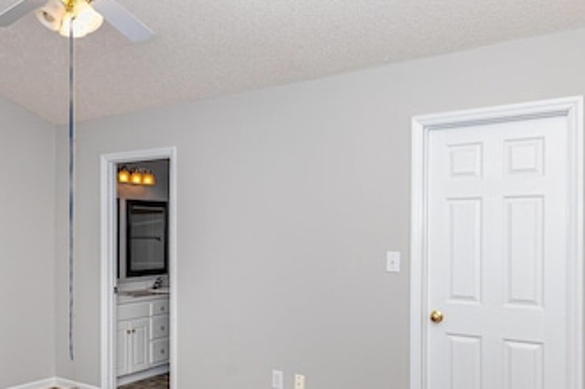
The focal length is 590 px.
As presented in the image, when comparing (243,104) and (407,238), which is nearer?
(407,238)

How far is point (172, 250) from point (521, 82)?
8.30 ft

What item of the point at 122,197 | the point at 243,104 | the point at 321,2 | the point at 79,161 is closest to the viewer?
the point at 321,2

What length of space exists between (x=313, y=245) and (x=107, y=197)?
1.97 m

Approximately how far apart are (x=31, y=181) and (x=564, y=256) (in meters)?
3.97

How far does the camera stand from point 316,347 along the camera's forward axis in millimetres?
3686

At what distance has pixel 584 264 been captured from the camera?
302 cm

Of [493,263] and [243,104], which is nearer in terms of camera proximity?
[493,263]

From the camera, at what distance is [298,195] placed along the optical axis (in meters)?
3.83

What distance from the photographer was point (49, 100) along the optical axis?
180 inches

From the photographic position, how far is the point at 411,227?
3.43 meters

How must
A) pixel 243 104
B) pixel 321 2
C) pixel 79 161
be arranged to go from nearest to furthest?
pixel 321 2
pixel 243 104
pixel 79 161

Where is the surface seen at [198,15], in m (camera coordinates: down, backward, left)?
(-0.98, -3.31, 0.53)

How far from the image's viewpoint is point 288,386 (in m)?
3.77

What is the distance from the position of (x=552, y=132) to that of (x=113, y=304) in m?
3.40

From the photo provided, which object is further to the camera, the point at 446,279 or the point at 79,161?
the point at 79,161

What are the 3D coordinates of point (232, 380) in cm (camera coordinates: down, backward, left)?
(131, -399, 42)

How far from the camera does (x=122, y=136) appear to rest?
4646 millimetres

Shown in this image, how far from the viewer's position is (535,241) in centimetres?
322

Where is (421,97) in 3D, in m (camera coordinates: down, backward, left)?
(-0.53, -3.49, -0.70)

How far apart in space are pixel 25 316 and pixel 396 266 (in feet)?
10.3

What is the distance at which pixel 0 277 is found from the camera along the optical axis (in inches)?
177

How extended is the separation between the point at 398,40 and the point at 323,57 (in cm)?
45
